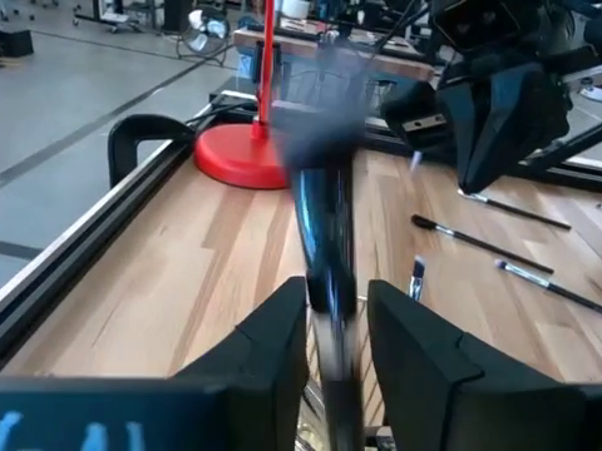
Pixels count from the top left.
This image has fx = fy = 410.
Question: Would a rightward swipe starting at the thin dark stick located at column 423, row 223, as seen by the camera, head toward the dark handle located at column 576, row 298?
A) no
B) yes
Answer: B

Question: If detections are sorted by top-left-origin y in ascending order, which comes first, the thin dark stick located at column 423, row 223 or the dark handle located at column 576, row 298?
A) the thin dark stick
B) the dark handle
Answer: A

Question: Would a rightward swipe starting at the thin dark stick located at column 423, row 223, as seen by the camera, head toward the dark handle located at column 576, row 298?
A) yes
B) no
Answer: A

